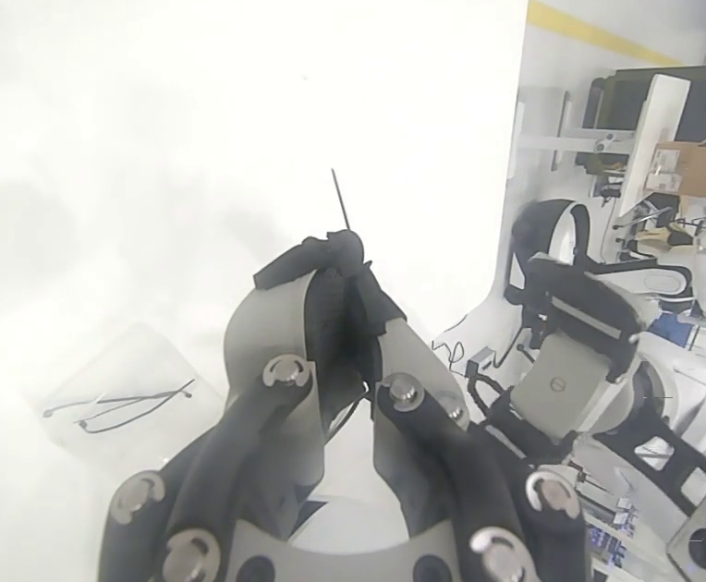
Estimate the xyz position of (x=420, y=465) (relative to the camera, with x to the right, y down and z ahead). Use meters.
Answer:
(0.013, 0.034, 0.080)

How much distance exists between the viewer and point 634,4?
292.2 cm

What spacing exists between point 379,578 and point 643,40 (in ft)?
14.67

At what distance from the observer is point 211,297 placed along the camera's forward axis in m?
0.37

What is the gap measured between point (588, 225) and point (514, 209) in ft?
1.42

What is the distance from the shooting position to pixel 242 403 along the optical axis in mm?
87

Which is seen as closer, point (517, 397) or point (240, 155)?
point (517, 397)

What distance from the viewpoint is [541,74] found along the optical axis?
2199mm

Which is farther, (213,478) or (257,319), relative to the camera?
(257,319)

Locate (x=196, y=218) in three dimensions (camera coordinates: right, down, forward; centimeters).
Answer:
(-12.8, -6.0, 33.7)

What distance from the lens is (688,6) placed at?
393.5cm

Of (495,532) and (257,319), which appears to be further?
(257,319)

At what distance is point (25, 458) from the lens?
11.53 inches

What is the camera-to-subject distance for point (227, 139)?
33.8 centimetres

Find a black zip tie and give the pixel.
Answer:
[338, 196]

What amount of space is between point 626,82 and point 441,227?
9.440ft

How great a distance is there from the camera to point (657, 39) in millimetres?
3511

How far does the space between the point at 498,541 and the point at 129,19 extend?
1.120 ft
